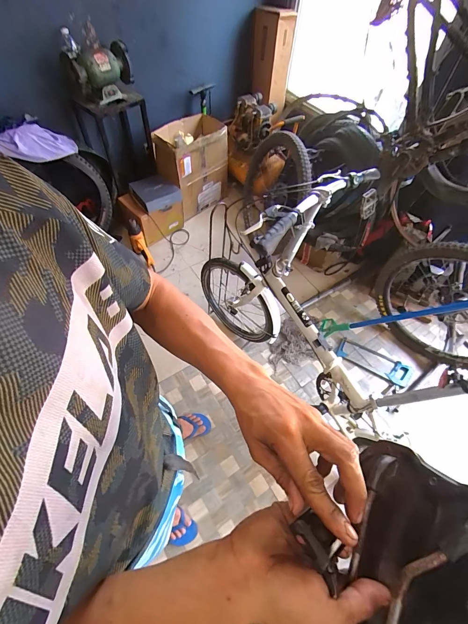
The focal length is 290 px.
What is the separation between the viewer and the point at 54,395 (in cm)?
21.5

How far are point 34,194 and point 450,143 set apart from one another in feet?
3.993

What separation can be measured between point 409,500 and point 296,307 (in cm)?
84.0

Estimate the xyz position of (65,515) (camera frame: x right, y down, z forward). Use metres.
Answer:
(-0.122, 0.147, 0.213)

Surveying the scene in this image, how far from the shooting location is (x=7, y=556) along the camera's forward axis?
0.170 metres

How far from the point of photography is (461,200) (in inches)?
40.71

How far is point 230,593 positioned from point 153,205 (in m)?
1.711

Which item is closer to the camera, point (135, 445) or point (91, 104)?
point (135, 445)

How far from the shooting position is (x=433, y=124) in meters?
1.004

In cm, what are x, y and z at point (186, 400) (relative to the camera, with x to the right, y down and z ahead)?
(-22.7, 42.0, 139.7)

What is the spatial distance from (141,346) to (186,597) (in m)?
0.240

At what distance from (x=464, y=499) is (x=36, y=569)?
0.312m

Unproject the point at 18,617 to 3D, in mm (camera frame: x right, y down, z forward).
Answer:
(-130, 185, 178)

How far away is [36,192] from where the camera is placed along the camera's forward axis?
0.228 meters

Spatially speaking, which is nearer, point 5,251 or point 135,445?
point 5,251

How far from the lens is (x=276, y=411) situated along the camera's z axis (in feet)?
0.928

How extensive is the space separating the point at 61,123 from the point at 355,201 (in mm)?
1519

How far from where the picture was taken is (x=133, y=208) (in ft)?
5.620

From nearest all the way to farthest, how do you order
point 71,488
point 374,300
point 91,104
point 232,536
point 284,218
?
point 71,488 → point 232,536 → point 284,218 → point 91,104 → point 374,300

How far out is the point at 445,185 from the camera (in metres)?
1.045

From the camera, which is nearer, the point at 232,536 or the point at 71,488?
the point at 71,488

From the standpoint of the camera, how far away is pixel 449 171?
103.3 cm

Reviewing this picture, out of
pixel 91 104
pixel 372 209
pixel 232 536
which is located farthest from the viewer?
pixel 91 104
